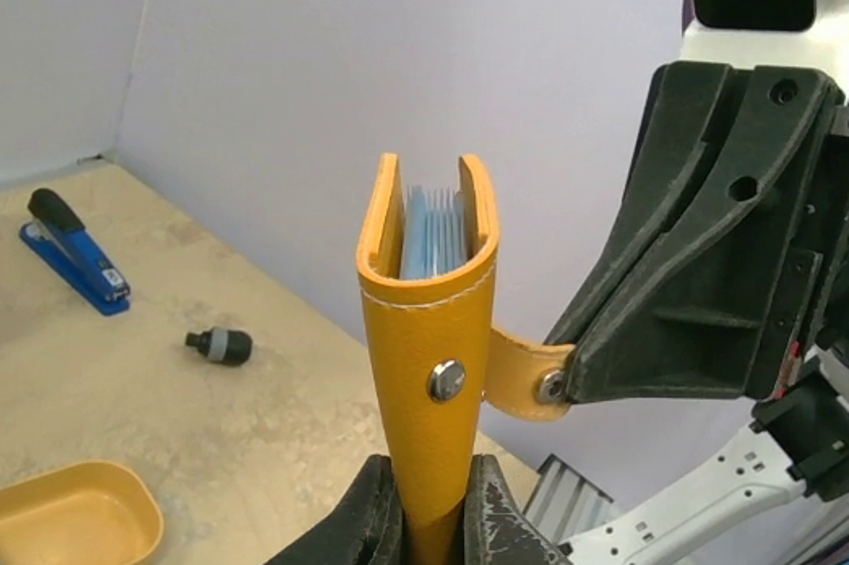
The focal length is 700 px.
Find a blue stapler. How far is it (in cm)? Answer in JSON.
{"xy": [59, 239], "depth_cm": 72.7}
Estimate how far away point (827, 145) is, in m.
0.211
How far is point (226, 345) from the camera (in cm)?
74.3
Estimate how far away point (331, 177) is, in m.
0.855
